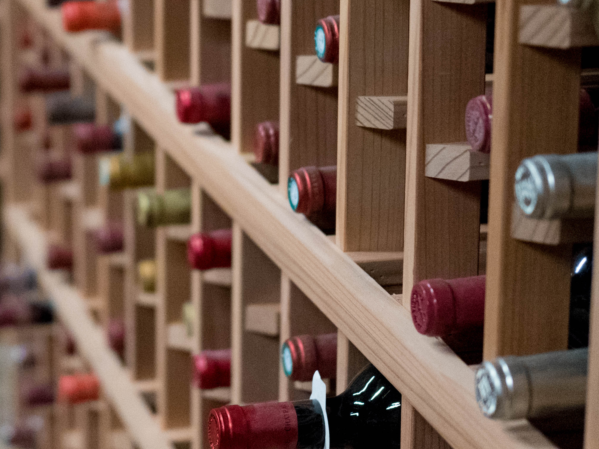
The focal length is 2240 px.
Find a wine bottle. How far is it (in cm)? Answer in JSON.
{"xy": [306, 426], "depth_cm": 138.9}
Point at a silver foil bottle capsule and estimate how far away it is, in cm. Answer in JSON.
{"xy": [532, 384], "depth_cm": 112.4}
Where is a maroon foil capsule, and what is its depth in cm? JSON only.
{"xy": [252, 428], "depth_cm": 139.1}
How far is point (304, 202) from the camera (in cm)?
140.7
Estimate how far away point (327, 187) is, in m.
1.41
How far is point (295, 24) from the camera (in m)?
1.44
